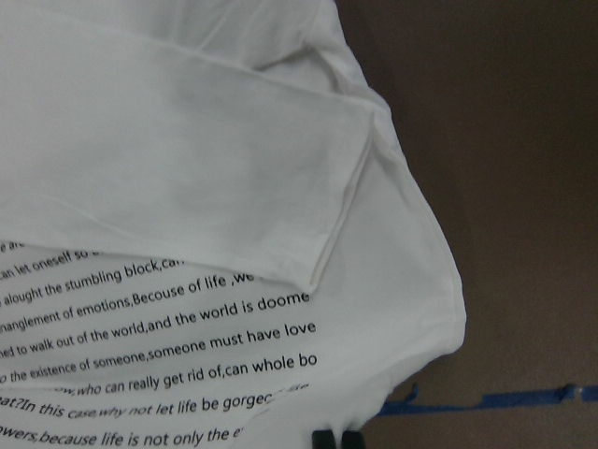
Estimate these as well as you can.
### Say the depth of the spot at pixel [58, 335]. In inches, please.
~10.8 inches.

### From this vantage point, how far off is the spot at pixel [422, 108], in inches?
~10.5 inches.

### how far away is the spot at pixel [434, 194] from the camera in this shot
In inches, please.
~10.7 inches.

### Which is more close to camera, the spot at pixel [225, 357] or the spot at pixel [361, 415]?
The spot at pixel [361, 415].

